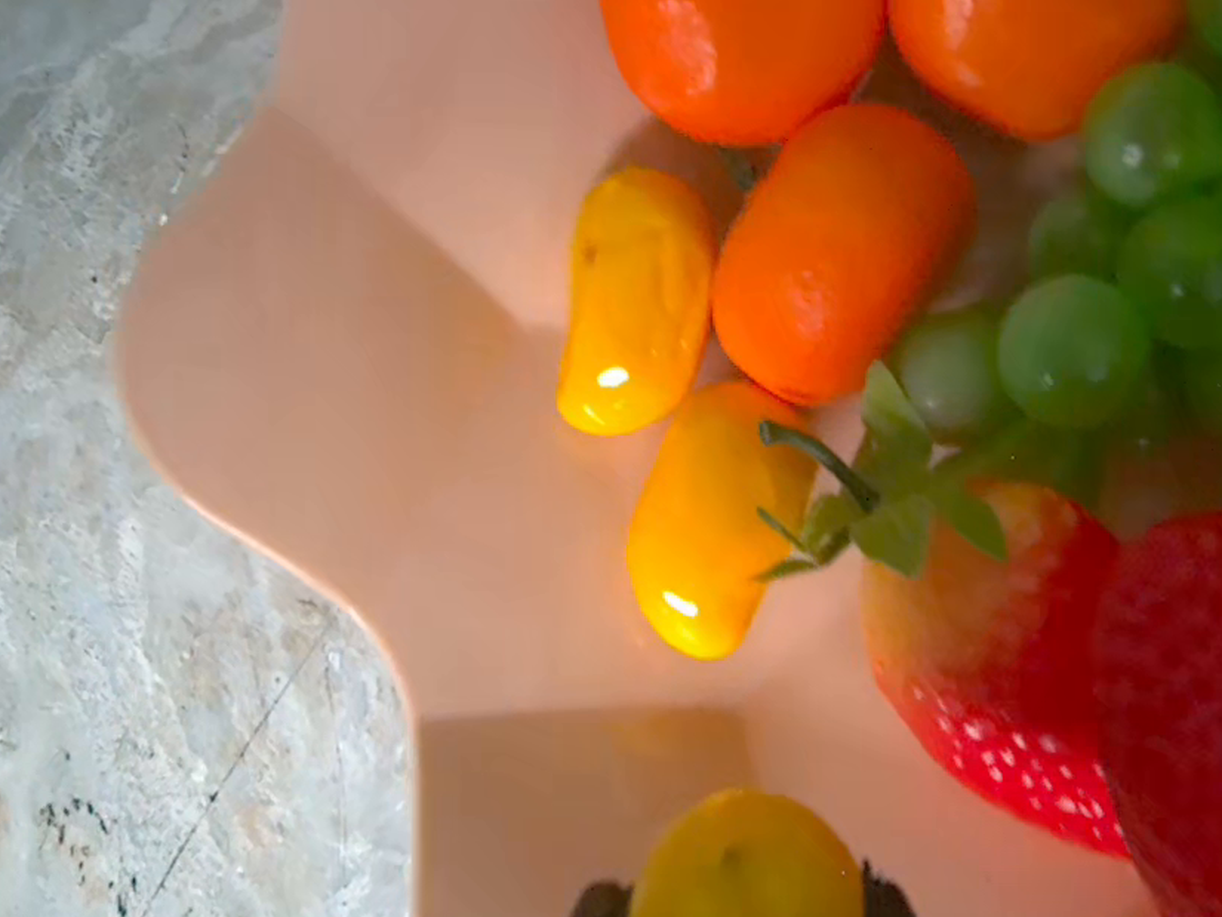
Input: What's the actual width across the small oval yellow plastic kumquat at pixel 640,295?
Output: 2.1 cm
